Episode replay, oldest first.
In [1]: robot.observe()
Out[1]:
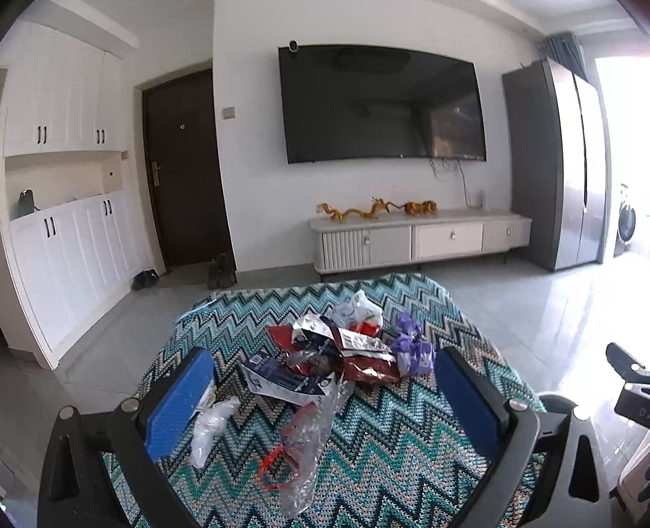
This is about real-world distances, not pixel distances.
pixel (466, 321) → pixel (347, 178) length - 1494 millimetres
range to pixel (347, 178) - 1765 millimetres
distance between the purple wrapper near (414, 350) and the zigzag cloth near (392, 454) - 150 millimetres
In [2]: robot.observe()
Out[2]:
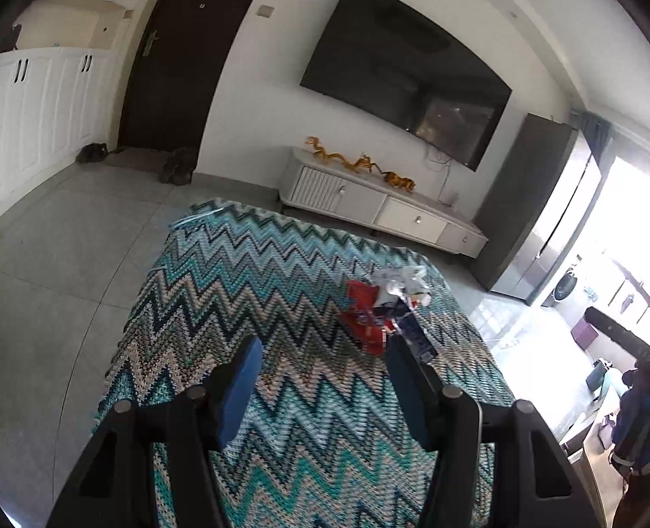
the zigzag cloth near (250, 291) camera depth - 350 millimetres
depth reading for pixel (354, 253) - 556 millimetres
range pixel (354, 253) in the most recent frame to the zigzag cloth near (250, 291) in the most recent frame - 270 millimetres
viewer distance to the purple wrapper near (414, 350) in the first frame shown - 340 millimetres
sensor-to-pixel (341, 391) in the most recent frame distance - 275 millimetres
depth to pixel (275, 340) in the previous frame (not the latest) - 365 millimetres
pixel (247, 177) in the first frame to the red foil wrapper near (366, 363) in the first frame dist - 1702 millimetres
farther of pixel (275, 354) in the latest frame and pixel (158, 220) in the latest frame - Pixel (158, 220) in the latest frame
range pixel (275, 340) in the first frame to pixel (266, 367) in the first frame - 49 millimetres
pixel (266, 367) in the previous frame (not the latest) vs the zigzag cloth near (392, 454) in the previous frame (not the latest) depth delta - 95 millimetres
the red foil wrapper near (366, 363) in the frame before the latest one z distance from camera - 307 millimetres
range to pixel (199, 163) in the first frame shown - 2197 millimetres
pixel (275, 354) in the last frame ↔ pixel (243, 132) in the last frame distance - 1606 millimetres
